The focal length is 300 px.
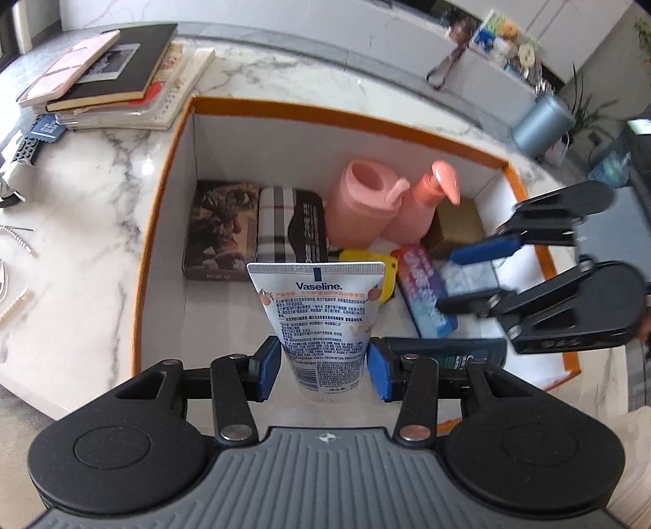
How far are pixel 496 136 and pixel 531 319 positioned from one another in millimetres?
1726

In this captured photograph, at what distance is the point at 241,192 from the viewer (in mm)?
267

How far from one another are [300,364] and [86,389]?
201 millimetres

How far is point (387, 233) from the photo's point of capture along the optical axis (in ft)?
0.966

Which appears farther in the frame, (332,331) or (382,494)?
(332,331)

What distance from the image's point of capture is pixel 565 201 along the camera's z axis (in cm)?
14.8

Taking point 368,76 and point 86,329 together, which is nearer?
point 86,329

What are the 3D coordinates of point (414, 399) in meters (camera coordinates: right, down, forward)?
(0.023, 0.035, 0.073)

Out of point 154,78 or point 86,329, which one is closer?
point 86,329

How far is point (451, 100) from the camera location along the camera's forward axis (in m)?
1.424

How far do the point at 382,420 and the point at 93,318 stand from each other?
26.5cm

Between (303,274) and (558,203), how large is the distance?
0.174 m

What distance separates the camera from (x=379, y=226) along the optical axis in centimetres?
25.8

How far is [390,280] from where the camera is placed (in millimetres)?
258

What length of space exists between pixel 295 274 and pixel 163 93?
37.8 cm

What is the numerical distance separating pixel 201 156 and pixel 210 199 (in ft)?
0.133

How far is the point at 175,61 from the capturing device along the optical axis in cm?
33.6

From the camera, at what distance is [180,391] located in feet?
0.260

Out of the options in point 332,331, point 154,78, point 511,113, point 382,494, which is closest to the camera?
point 382,494

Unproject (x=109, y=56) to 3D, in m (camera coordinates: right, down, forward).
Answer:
(-0.322, -0.311, 0.272)

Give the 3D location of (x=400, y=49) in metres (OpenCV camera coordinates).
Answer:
(0.390, -1.184, 1.296)

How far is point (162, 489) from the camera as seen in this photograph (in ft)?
0.123

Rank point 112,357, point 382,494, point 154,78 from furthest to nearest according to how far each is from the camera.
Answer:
point 154,78 > point 112,357 > point 382,494
